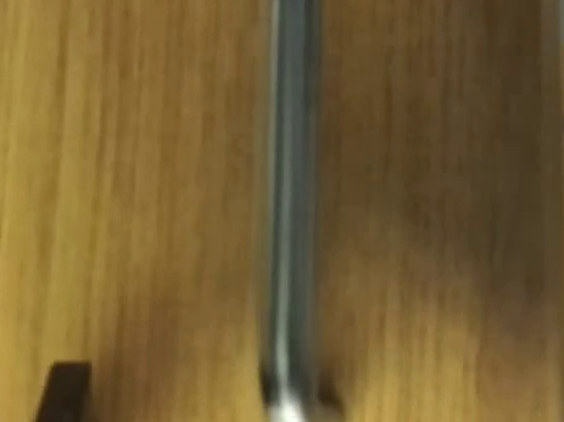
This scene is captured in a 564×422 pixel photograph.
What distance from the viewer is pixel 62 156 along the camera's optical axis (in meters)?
0.167

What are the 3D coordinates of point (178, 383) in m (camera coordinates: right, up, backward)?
(-0.018, -0.030, -0.154)

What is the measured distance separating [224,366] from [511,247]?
51mm

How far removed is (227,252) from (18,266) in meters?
0.040

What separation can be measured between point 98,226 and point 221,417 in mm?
42

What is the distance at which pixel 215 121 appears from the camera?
0.165 metres

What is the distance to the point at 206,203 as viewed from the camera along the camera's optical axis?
162 mm

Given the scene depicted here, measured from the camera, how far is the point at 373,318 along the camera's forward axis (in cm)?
15.2

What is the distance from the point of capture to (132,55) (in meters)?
0.171

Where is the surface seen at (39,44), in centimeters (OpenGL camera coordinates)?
(-4.8, 3.3, -17.4)

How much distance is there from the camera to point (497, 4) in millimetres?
161

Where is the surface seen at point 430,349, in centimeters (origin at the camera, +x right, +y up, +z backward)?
(2.4, -2.3, -15.1)

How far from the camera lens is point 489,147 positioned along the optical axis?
0.512 ft

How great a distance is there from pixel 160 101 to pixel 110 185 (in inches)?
0.72

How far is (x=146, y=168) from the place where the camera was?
0.542 feet

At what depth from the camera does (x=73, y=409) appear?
0.131 meters
